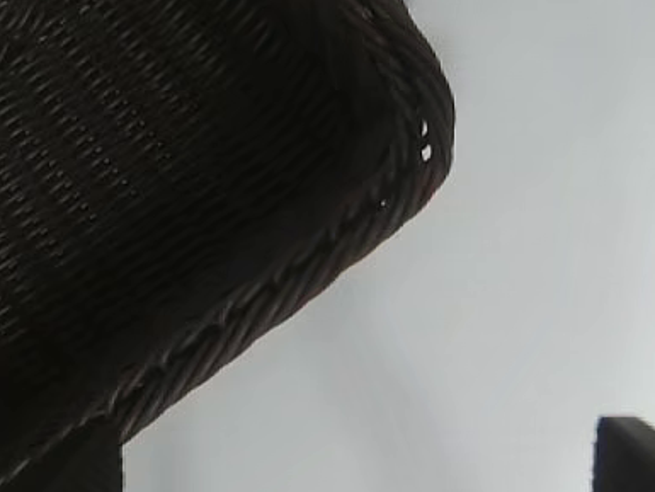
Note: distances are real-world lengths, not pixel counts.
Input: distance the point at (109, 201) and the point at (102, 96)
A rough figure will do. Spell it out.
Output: Forty-two millimetres
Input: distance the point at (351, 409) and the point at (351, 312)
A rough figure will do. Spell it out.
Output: Thirty-eight millimetres
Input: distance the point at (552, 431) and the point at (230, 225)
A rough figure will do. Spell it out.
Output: One hundred forty-five millimetres
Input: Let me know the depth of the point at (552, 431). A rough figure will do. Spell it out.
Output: Three hundred twenty-eight millimetres
